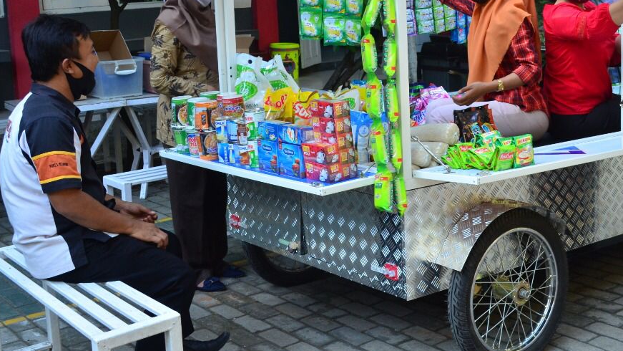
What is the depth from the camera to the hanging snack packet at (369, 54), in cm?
347.7
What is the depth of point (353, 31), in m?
4.809
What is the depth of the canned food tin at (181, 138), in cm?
435.5
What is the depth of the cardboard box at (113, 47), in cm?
723.0
